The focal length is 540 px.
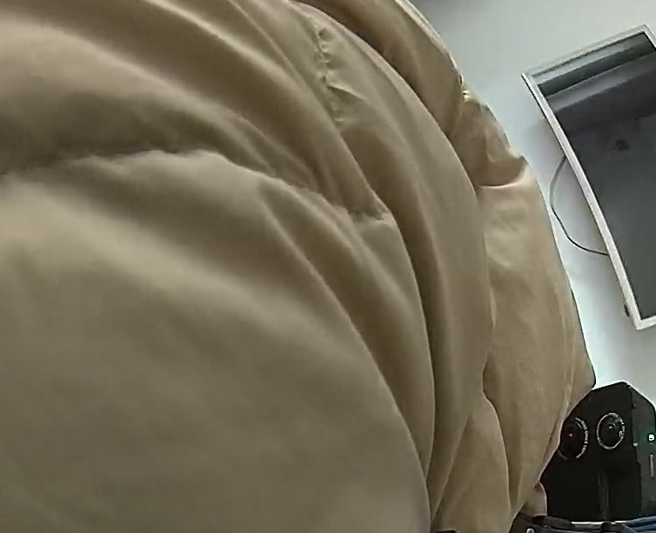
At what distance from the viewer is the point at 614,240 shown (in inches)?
46.50

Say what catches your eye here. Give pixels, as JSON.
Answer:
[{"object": "tan puffer jacket", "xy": [110, 309]}, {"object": "monitor", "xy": [650, 180]}]

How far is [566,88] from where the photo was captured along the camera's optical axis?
1.267 m

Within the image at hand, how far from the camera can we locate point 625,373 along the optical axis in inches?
47.14

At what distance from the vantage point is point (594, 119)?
48.06 inches

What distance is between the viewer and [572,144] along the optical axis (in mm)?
1252

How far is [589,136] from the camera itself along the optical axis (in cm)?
122.7

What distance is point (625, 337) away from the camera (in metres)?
1.216

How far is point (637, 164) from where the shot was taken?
115.3 centimetres

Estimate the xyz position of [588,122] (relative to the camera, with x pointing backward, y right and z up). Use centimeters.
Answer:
(-123.1, 67.3, 38.9)
